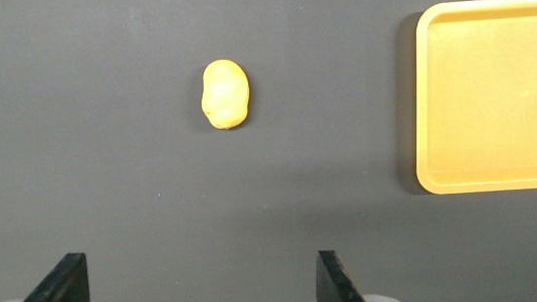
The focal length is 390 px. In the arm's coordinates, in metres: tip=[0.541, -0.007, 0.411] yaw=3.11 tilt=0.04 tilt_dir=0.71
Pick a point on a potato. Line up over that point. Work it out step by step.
Potato: at (226, 86)
Where the gripper would land: (230, 137)
Gap right in the image ≈ -0.002 m
Gap up in the image ≈ 0.076 m
Image right, in the arm's axes = (cos(yaw), sin(yaw)) = (cos(3.11), sin(3.11)) = (-1.000, 0.032)
Image up, in the arm's axes = (-sin(yaw), cos(yaw)) = (-0.032, -1.000)
Move = gap right · image right + gap up · image up = -0.002 · (-1.000, 0.032) + 0.076 · (-0.032, -1.000) = (0.000, -0.076) m
Goal = tip + move = (0.541, -0.007) + (0.000, -0.076) = (0.541, -0.083) m
Distance to move = √(0.000² + (-0.076)²) = 0.076 m
Lined up before moving (within 0.02 m)? 0.076 ≥ 0.02, so no
